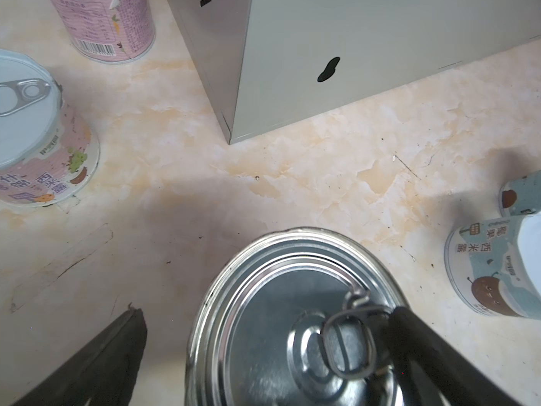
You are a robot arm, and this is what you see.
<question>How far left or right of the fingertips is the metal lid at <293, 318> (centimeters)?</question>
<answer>right: 1.1 centimeters</answer>
